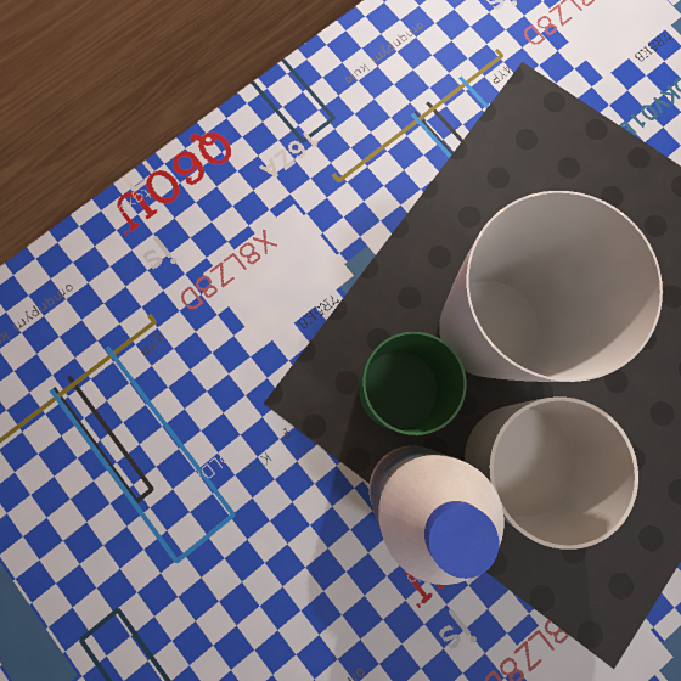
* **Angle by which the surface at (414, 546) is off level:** 59 degrees
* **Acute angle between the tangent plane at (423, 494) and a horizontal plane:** 59 degrees
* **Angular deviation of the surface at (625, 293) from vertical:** 4 degrees
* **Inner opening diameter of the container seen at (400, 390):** 6cm
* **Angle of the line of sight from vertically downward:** 8 degrees
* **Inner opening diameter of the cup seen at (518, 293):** 10cm
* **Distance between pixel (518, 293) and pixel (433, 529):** 23cm
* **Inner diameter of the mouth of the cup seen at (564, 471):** 8cm
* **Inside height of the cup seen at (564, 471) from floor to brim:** 7cm
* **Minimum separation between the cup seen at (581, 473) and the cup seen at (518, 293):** 1cm
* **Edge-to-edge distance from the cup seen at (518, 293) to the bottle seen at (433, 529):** 5cm
